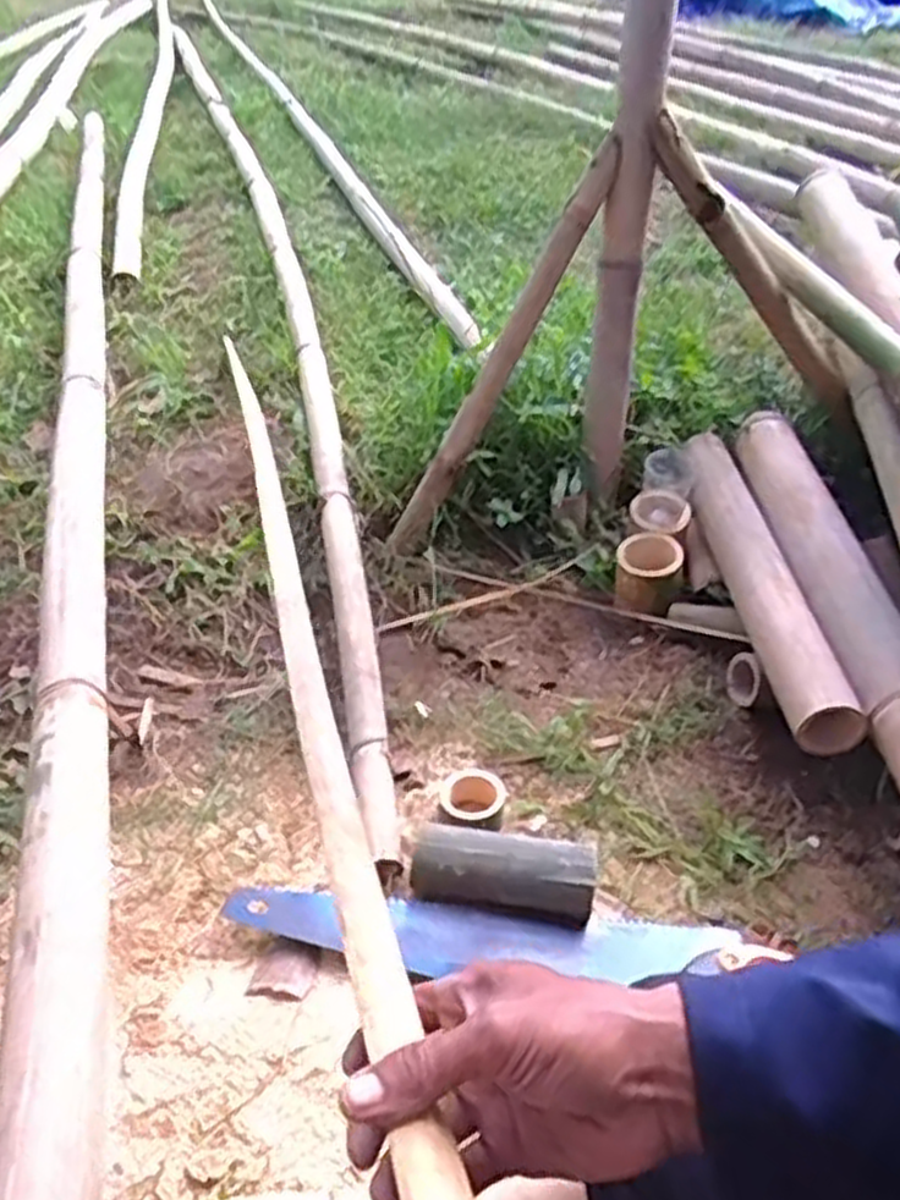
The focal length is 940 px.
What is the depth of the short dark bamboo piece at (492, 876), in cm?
86.7
